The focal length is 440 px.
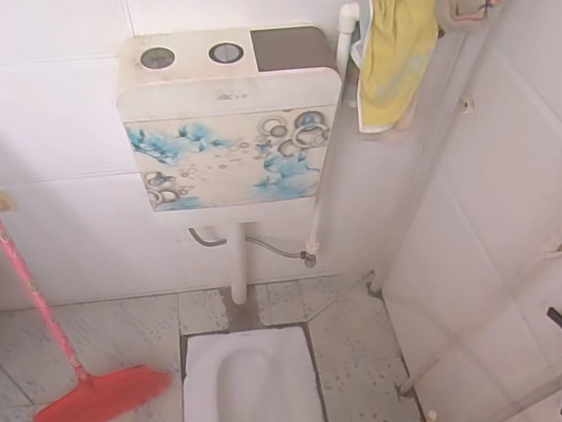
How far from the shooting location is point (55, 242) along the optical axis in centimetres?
116.4

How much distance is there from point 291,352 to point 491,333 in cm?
64.2

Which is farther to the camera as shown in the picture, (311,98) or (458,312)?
(458,312)

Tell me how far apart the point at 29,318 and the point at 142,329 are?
359 millimetres

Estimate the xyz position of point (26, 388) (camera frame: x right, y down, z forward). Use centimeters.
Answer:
(-76.3, 53.3, 127.6)

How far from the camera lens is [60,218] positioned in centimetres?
110.6

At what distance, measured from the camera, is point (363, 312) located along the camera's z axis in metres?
1.478

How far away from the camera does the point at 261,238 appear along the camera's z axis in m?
1.238

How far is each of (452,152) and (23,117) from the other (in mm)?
915

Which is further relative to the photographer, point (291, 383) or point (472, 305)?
point (291, 383)

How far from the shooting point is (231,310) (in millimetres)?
1444

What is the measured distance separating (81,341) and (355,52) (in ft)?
3.831

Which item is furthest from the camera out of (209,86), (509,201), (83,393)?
(83,393)

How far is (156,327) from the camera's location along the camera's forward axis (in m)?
1.405

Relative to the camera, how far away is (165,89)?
26.33 inches

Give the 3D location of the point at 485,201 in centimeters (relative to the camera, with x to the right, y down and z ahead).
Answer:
(39.1, -1.9, 88.9)

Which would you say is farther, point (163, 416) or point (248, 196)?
point (163, 416)

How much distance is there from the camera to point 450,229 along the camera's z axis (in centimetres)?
103.6

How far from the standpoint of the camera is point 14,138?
0.922m

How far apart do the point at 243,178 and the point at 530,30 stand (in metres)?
0.529

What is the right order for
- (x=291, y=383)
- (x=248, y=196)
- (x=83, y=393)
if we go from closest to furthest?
(x=248, y=196) → (x=83, y=393) → (x=291, y=383)

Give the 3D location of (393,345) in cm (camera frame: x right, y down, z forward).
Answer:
(34.8, 41.9, 142.1)

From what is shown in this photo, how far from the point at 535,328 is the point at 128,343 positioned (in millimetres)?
1098
